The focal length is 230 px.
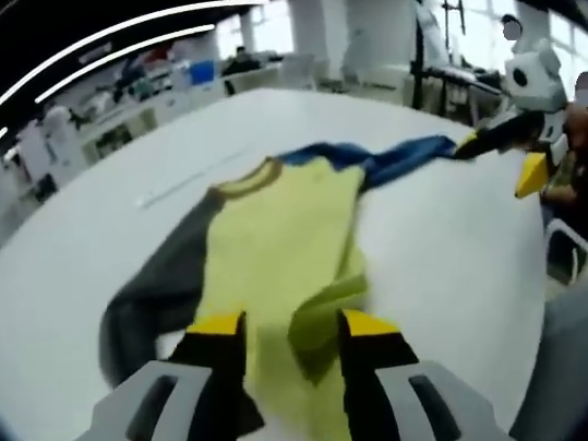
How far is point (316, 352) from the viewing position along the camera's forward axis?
0.518 feet

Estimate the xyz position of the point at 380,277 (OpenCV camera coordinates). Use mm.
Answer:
(83, 55, 209)

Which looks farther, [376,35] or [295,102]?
[376,35]

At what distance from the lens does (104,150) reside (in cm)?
309.4

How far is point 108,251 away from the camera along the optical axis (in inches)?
10.85

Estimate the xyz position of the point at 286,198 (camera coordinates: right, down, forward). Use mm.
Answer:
(-10, -30, 309)

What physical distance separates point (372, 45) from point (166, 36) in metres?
4.953

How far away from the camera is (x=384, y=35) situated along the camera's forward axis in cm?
313.3

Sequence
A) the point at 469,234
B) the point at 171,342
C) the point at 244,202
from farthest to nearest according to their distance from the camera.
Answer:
the point at 244,202, the point at 469,234, the point at 171,342

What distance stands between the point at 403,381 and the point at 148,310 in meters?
0.223

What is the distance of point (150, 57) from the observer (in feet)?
12.458

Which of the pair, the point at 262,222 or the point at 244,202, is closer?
the point at 262,222

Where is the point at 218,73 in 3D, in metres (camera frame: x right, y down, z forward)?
(-0.897, -1.755, 2.270)

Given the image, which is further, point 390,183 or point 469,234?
point 390,183

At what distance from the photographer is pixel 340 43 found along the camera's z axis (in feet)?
10.494

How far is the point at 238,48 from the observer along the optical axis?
3.611 m

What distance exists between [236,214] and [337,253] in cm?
14.3

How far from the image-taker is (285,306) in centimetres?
18.7

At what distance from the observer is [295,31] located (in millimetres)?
3382

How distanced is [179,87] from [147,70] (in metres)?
3.456

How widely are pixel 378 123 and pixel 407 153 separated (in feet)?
0.614

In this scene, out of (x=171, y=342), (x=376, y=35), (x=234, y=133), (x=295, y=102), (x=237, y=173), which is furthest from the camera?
(x=376, y=35)

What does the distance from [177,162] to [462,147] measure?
1.777 ft
